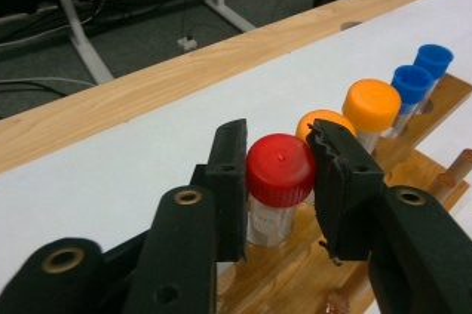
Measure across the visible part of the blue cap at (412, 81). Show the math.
Actual size ~ 1.8 cm
Edges: (412, 65), (412, 102)
Size in the image = 102 - 65 = 37 px
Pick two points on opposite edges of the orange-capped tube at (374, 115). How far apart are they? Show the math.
Actual size ~ 2.1 cm
Edges: (346, 95), (390, 126)
Size in the image = sqrt((390 - 346)**2 + (126 - 95)**2) = 54 px
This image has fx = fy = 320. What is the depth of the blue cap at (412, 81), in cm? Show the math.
Distance = focal length * actual size / size in the image = 320 * 1.8 / 37 = 15.6 cm
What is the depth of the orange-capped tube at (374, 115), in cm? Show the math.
Distance = focal length * actual size / size in the image = 320 * 2.1 / 54 = 12.4 cm
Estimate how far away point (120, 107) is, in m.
0.336
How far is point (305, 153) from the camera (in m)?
0.093
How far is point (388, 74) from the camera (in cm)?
35.6
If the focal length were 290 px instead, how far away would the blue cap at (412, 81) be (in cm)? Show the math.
Distance = focal length * actual size / size in the image = 290 * 1.8 / 37 = 14.1 cm
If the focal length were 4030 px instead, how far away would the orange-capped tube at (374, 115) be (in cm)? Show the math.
Distance = focal length * actual size / size in the image = 4030 * 2.1 / 54 = 156.7 cm
